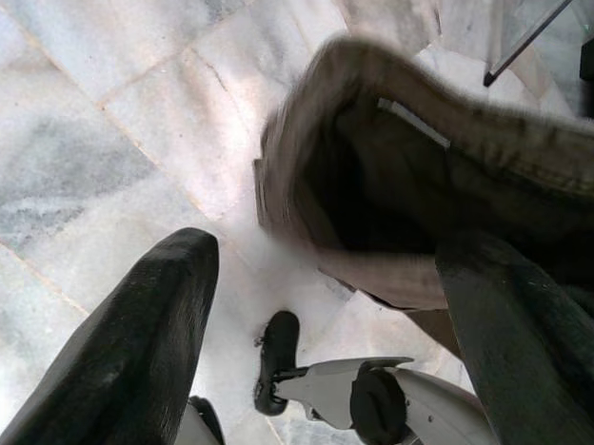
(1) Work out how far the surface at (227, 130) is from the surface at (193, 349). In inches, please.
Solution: 26.5
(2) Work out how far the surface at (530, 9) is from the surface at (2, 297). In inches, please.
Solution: 58.7
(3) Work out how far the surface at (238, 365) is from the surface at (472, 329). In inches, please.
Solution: 26.1
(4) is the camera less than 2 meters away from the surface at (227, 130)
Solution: Yep
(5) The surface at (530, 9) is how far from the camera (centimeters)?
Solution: 115.6
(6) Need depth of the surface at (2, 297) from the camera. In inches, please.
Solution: 21.9
